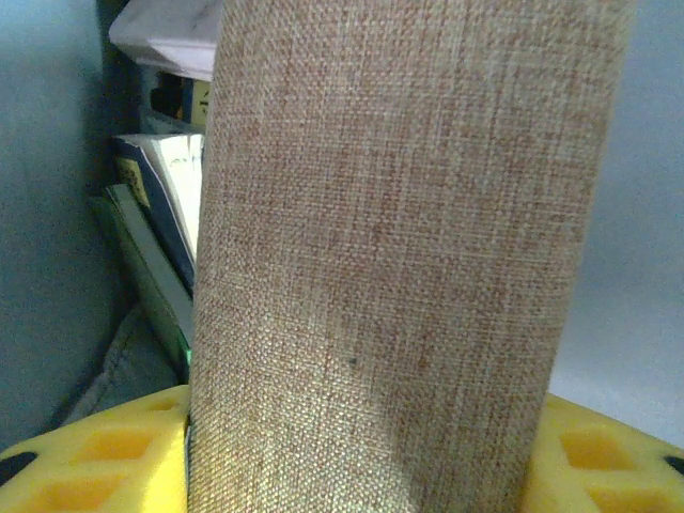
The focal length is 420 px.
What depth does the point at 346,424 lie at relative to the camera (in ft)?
0.21

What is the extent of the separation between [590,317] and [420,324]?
0.13m

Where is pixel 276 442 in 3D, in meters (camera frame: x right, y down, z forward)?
(-0.010, 0.030, 0.067)

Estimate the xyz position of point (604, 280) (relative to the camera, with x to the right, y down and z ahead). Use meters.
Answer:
(0.099, 0.009, 0.155)

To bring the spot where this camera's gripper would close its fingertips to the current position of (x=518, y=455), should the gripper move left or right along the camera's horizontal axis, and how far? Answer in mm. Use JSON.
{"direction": "right", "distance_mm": 25}

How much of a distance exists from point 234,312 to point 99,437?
0.108 ft

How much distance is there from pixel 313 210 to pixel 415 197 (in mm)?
15

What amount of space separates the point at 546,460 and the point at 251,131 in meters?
0.07

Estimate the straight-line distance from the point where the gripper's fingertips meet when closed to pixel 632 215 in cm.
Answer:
12.5

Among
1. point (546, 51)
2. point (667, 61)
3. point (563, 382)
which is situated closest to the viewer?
point (546, 51)

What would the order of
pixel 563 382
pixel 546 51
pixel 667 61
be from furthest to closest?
pixel 563 382, pixel 667 61, pixel 546 51

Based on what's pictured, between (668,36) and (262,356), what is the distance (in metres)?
0.17

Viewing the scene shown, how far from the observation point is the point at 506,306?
0.06 metres

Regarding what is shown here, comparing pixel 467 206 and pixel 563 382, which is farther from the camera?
pixel 563 382

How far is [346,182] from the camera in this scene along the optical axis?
0.06m

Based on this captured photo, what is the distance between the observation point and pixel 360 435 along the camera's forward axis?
0.06m

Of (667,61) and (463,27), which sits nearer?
(463,27)

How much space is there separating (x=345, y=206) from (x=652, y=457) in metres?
0.06

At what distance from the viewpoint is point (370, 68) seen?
6.1 cm

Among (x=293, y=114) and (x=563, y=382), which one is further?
(x=563, y=382)

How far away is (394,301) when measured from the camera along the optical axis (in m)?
0.06

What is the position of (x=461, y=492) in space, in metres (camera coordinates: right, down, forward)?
(0.018, 0.035, 0.062)

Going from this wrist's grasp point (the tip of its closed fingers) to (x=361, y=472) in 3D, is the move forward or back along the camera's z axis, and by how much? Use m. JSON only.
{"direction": "back", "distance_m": 0.029}

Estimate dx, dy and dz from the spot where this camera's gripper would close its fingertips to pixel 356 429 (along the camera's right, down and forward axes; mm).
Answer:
(1, -7, -30)

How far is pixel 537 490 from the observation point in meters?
0.06

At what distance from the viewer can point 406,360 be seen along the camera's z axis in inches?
2.42

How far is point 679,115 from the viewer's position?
13.7 cm
